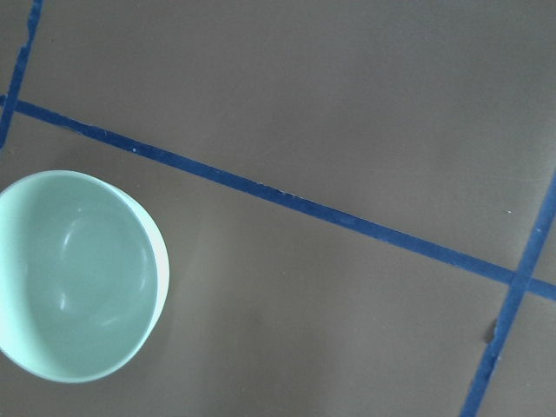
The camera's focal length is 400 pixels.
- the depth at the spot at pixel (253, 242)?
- 293mm
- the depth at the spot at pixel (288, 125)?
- 286mm
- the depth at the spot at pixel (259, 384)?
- 296mm
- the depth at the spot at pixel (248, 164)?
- 291mm
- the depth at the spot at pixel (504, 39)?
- 263mm
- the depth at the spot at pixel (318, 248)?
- 286mm
